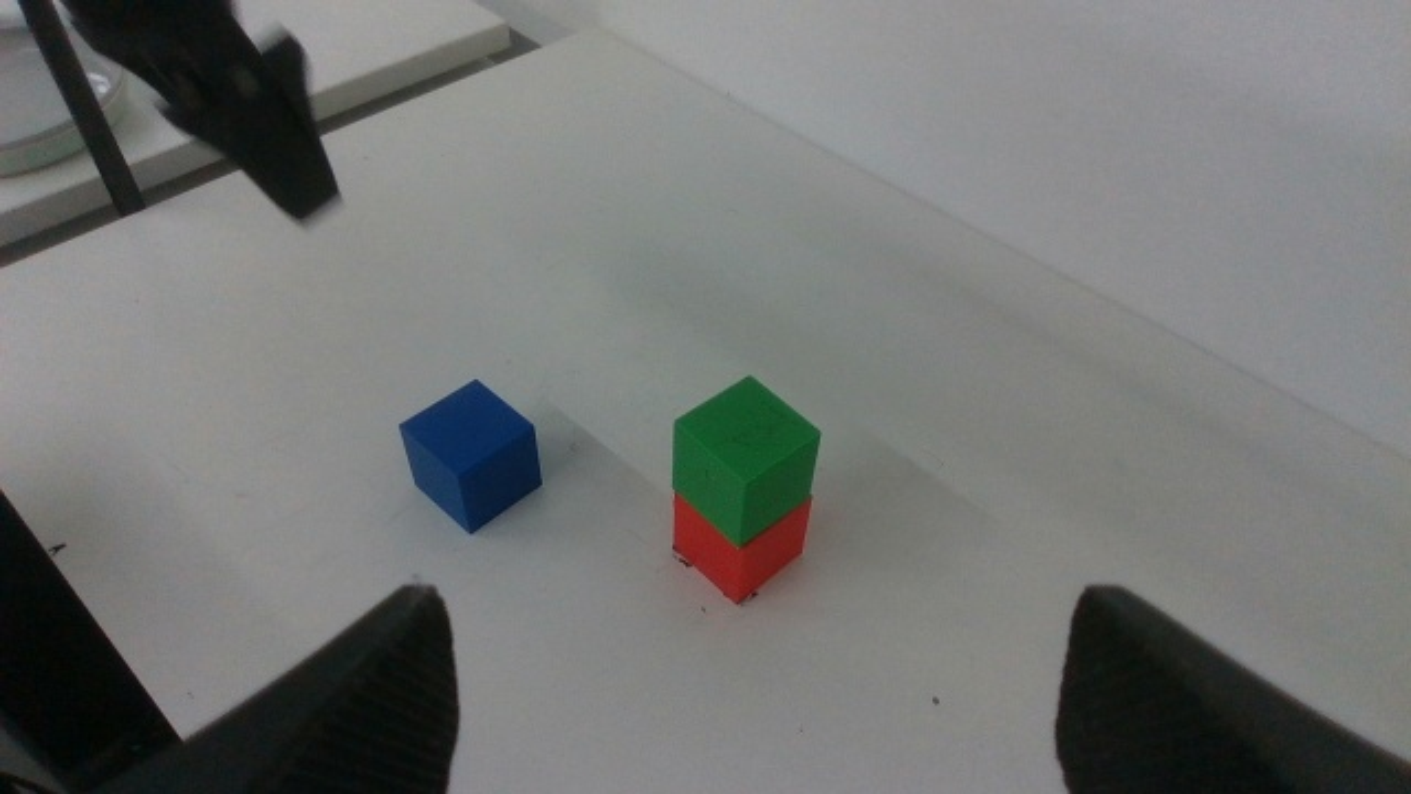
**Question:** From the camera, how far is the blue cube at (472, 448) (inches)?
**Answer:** approx. 20.1in

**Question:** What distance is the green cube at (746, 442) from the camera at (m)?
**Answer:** approx. 0.458m

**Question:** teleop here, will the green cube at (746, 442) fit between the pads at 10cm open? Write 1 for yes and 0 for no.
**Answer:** 1

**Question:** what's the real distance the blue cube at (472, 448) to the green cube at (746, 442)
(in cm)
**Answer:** approx. 14.8cm

